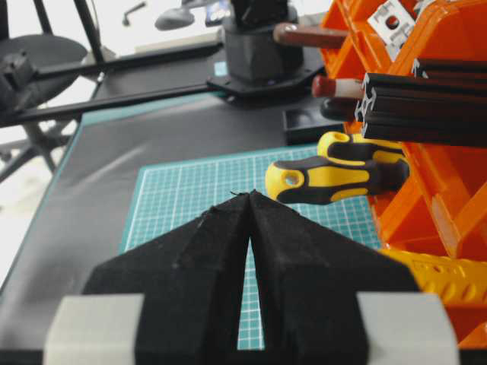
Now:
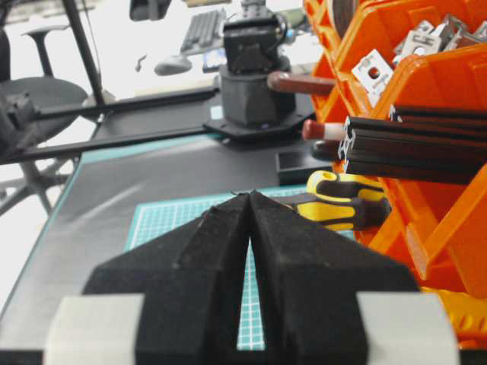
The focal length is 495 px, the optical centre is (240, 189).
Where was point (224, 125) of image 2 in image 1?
[229, 82]
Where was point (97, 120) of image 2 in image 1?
[97, 79]
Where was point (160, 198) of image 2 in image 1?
[163, 160]
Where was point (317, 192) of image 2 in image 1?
[329, 155]
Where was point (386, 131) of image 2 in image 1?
[410, 90]
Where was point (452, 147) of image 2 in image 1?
[486, 107]
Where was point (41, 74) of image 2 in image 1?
[40, 32]
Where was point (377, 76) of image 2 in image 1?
[395, 26]
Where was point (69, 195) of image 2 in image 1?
[70, 158]
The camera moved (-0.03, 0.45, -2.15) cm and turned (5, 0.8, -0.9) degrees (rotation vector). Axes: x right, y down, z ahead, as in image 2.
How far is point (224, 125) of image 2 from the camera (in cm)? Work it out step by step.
In image 1: (229, 82)
Lens distortion: small
With the camera's turn undone = (229, 82) rotated by (-5, -0.8, 0.9) degrees = (224, 126)
Disparity in y = 126 − 125 = 1 px, too small to triangulate
Depth by eye ≈ 75.8 cm
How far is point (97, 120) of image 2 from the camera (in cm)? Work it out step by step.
In image 1: (97, 79)
Lens distortion: small
With the camera's turn undone = (97, 79) rotated by (-5, -0.8, 0.9) degrees = (93, 121)
Disparity in x = 93 − 97 = -4 px, too small to triangulate
Depth by eye ≈ 90.1 cm
